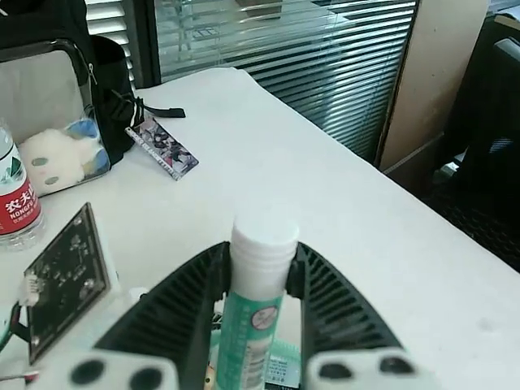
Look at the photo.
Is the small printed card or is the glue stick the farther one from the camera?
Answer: the small printed card
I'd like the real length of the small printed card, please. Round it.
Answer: 9 cm
